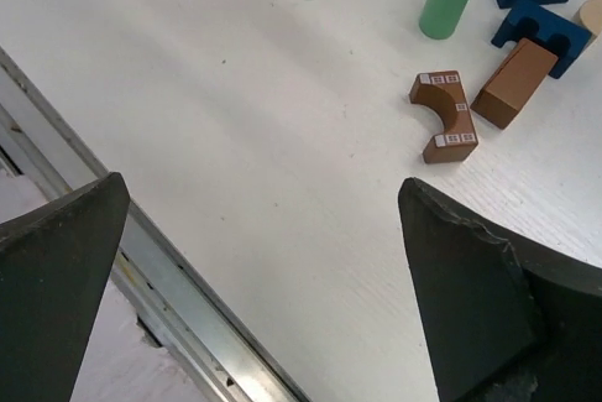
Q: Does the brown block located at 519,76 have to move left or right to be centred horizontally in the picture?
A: left
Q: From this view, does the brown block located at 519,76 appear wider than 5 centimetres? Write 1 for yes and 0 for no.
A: 0
